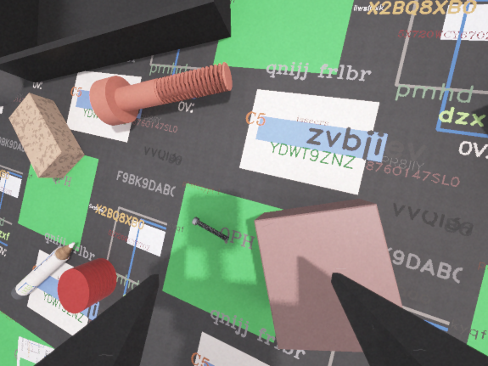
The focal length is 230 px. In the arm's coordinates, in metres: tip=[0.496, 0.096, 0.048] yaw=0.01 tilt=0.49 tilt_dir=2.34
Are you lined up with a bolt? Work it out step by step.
Bolt: pixel (209, 228)
Spot straight below the gripper: (265, 245)
Gap right in the image ≈ -0.047 m
Gap up in the image ≈ -0.001 m
Image right, in the arm's axes = (cos(yaw), sin(yaw)) = (cos(0.01), sin(0.01)) = (1.000, 0.010)
Image up, in the arm's axes = (-sin(yaw), cos(yaw)) = (-0.010, 1.000)
Move = gap right · image right + gap up · image up = -0.047 · (1.000, 0.010) + (-0.001) · (-0.010, 1.000) = (-0.047, -0.001) m
New position = tip + move = (0.496, 0.096) + (-0.047, -0.001) = (0.449, 0.095) m
Distance to move = √((-0.047)² + (-0.001)²) = 0.047 m
Lined up (within 0.02 m)? 0.047 ≥ 0.02, so no
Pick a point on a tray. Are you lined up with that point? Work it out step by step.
Tray: pixel (99, 1)
Spot straight below the gripper: (265, 245)
Gap right in the image ≈ -0.165 m
Gap up in the image ≈ 0.213 m
Image right, in the arm's axes = (cos(yaw), sin(yaw)) = (cos(0.01), sin(0.01)) = (1.000, 0.010)
Image up, in the arm's axes = (-sin(yaw), cos(yaw)) = (-0.010, 1.000)
Move = gap right · image right + gap up · image up = -0.165 · (1.000, 0.010) + 0.213 · (-0.010, 1.000) = (-0.167, 0.211) m
New position = tip + move = (0.496, 0.096) + (-0.167, 0.211) = (0.329, 0.307) m
Distance to move = √((-0.167)² + 0.211²) = 0.269 m
Lined up (within 0.02 m)? 0.269 ≥ 0.02, so no
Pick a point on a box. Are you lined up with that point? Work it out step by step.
Box: pixel (46, 137)
Spot straight below the gripper: (265, 245)
Gap right in the image ≈ -0.199 m
Gap up in the image ≈ 0.076 m
Image right, in the arm's axes = (cos(yaw), sin(yaw)) = (cos(0.01), sin(0.01)) = (1.000, 0.010)
Image up, in the arm's axes = (-sin(yaw), cos(yaw)) = (-0.010, 1.000)
Move = gap right · image right + gap up · image up = -0.199 · (1.000, 0.010) + 0.076 · (-0.010, 1.000) = (-0.200, 0.074) m
New position = tip + move = (0.496, 0.096) + (-0.200, 0.074) = (0.296, 0.170) m
Distance to move = √((-0.200)² + 0.074²) = 0.213 m
Lined up (within 0.02 m)? 0.213 ≥ 0.02, so no
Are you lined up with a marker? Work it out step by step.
Marker: pixel (42, 272)
Spot straight below the gripper: (265, 245)
Gap right in the image ≈ -0.212 m
Gap up in the image ≈ -0.049 m
Image right, in the arm's axes = (cos(yaw), sin(yaw)) = (cos(0.01), sin(0.01)) = (1.000, 0.010)
Image up, in the arm's axes = (-sin(yaw), cos(yaw)) = (-0.010, 1.000)
Move = gap right · image right + gap up · image up = -0.212 · (1.000, 0.010) + (-0.049) · (-0.010, 1.000) = (-0.212, -0.051) m
New position = tip + move = (0.496, 0.096) + (-0.212, -0.051) = (0.284, 0.045) m
Distance to move = √((-0.212)² + (-0.051)²) = 0.218 m
Lined up (within 0.02 m)? 0.218 ≥ 0.02, so no
